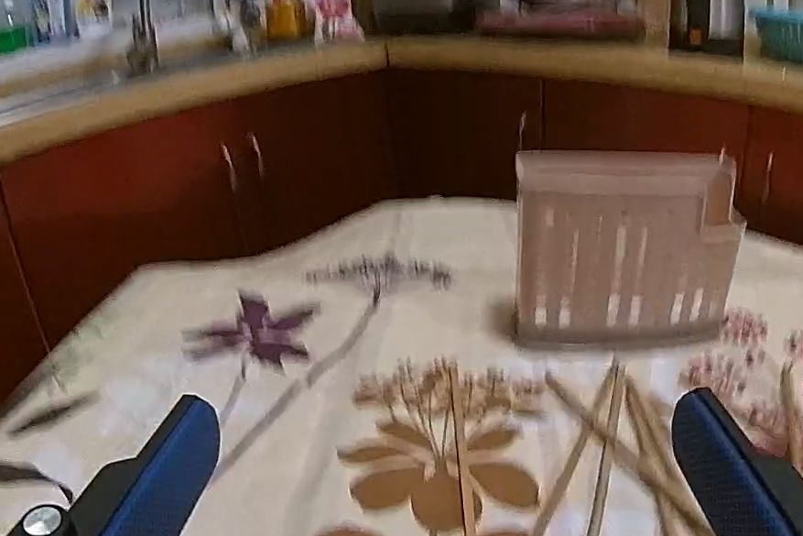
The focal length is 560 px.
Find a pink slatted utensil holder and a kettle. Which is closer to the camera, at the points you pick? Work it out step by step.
Pink slatted utensil holder: at (630, 244), depth: about 40.1 cm
Kettle: at (706, 8), depth: about 84.4 cm
Compare the depths: 40.1 < 84.4
Closer: pink slatted utensil holder
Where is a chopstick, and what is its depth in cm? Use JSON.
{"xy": [574, 459], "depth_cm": 33.8}
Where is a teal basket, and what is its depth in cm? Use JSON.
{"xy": [797, 38], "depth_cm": 87.1}
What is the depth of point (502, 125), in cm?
101.9
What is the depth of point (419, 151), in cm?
115.8
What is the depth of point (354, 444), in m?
0.36
